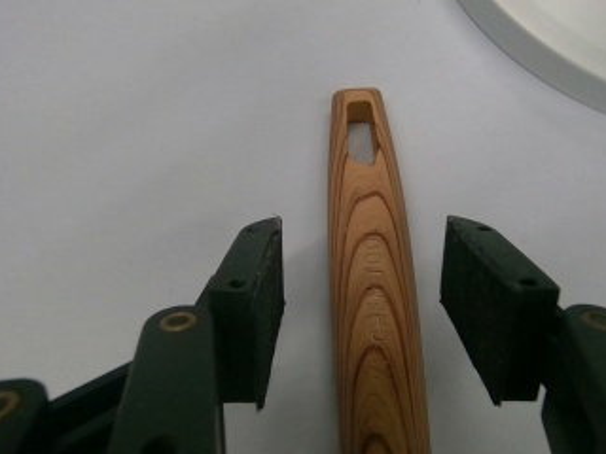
Question: What is the distance between the camera and the point at (61, 275)?
A) 0.200 metres
B) 0.141 metres
C) 0.099 metres
D) 0.285 metres
Answer: B

Question: Check: the point at (514, 212) nearer than 0.22 metres to camera?
A) Yes
B) No
Answer: A

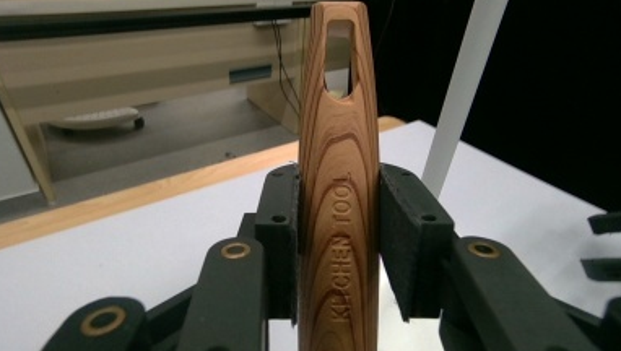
Question: What is the distance between the camera and the point at (304, 4)?
A) 1.587 metres
B) 2.441 metres
Answer: A

Question: Check: the point at (360, 20) nearer than 0.18 metres to camera?
A) Yes
B) No
Answer: A

